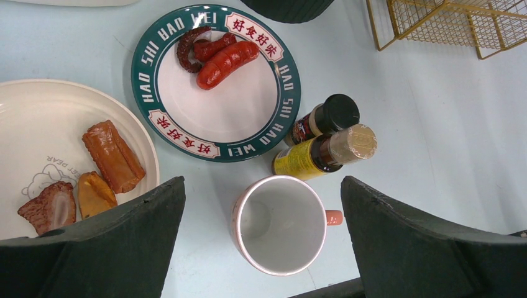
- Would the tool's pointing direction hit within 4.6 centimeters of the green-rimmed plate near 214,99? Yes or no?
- no
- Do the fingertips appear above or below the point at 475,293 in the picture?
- above
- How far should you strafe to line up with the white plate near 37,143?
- 22.2 centimeters left
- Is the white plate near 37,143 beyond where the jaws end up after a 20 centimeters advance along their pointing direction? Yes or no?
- no
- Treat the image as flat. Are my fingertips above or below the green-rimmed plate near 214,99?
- below
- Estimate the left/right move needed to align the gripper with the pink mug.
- 1.8 centimeters right
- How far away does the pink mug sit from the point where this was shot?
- ~29.3 centimeters
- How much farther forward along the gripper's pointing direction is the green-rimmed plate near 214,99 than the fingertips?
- ~17.5 centimeters
